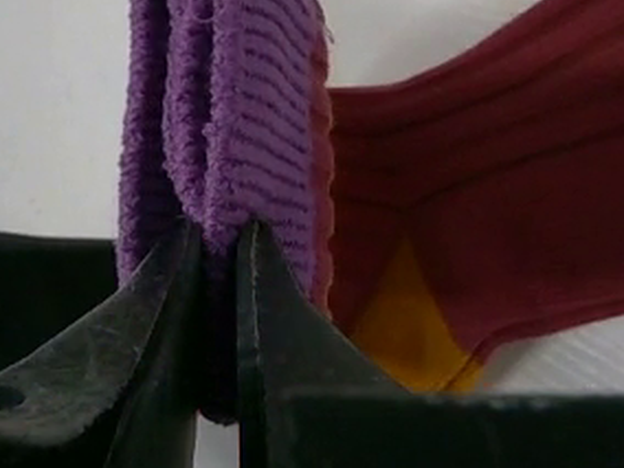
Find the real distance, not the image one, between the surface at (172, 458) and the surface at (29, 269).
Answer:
19.5 centimetres
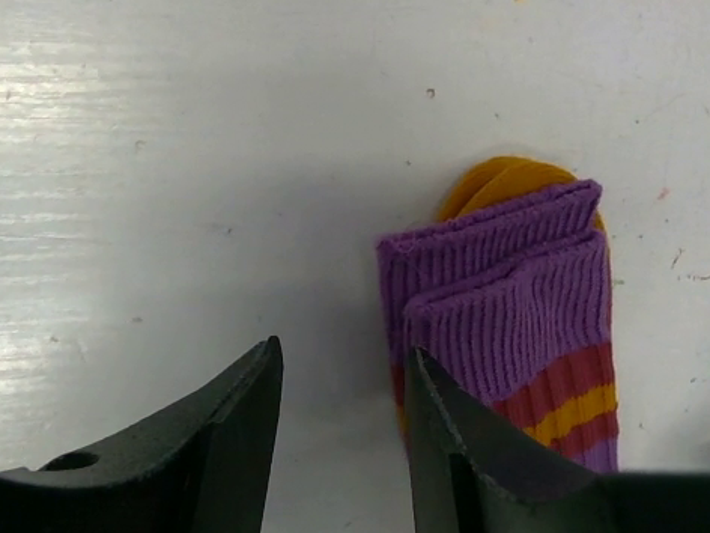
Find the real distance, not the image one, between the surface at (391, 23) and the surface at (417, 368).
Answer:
10.9 centimetres
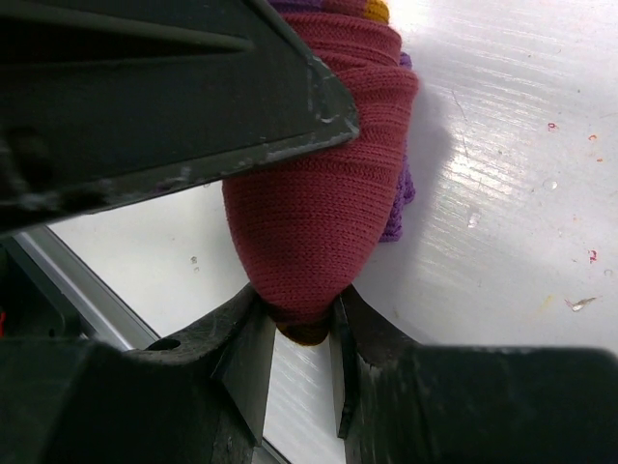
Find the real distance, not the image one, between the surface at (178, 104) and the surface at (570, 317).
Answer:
12.1 centimetres
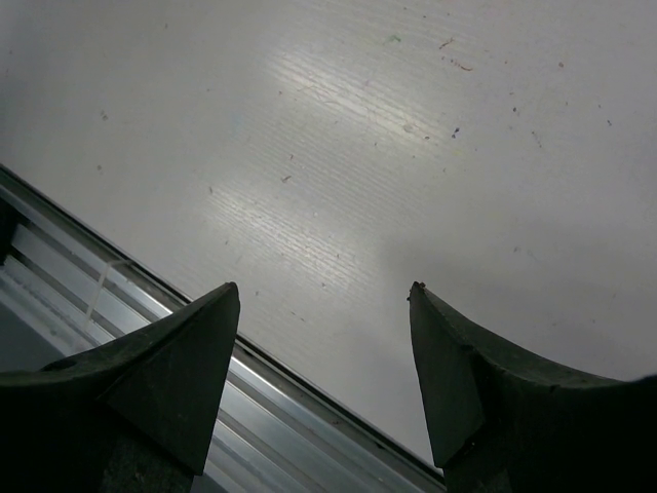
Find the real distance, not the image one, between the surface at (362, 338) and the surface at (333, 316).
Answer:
2.3 centimetres
